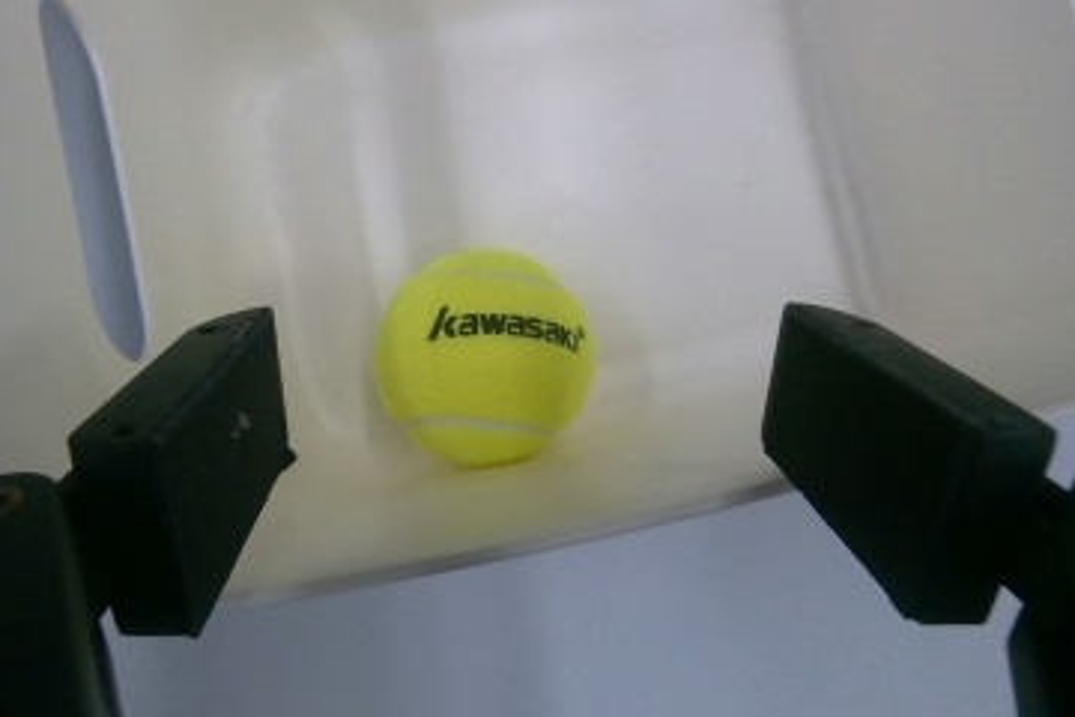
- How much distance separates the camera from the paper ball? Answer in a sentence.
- This photo doesn't show any paper ball.
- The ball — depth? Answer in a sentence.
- The camera sees the ball at a depth of 7 inches.
